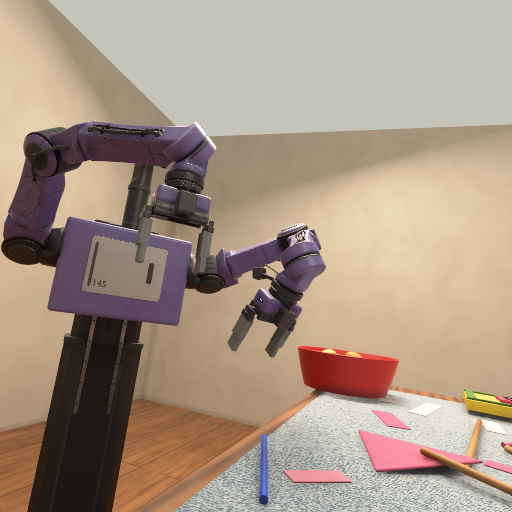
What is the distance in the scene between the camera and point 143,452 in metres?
2.511

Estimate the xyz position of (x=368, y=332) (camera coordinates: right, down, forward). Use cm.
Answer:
(98.2, 66.8, 332.9)

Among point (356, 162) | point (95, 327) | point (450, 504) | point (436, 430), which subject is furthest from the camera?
point (356, 162)

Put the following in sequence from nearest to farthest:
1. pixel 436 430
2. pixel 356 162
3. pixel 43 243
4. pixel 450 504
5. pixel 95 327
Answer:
1. pixel 450 504
2. pixel 43 243
3. pixel 436 430
4. pixel 95 327
5. pixel 356 162

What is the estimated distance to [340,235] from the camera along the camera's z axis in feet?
11.747

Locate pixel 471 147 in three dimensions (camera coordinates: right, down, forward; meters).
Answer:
(1.895, -0.954, 3.353)

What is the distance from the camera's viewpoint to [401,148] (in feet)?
11.662

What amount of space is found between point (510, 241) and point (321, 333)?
1.729 metres

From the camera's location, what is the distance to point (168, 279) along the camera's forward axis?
3.500 ft

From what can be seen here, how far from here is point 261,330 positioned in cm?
364.9

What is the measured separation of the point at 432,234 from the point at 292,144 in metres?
1.628

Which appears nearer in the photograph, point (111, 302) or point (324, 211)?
point (111, 302)

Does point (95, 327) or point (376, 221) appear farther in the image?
point (376, 221)

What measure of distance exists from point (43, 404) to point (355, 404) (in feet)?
8.351

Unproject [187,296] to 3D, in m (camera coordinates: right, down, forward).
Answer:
(-0.716, 0.423, 3.983)

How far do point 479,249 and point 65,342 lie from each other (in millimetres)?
3186

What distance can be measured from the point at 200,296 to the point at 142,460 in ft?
5.838

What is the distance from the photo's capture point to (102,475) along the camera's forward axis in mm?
1121

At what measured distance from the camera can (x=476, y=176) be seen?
329.3 cm

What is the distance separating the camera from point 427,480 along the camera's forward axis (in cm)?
64.2

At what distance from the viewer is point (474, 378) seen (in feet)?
9.851

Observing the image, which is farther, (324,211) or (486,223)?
(324,211)

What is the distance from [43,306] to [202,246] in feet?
8.408
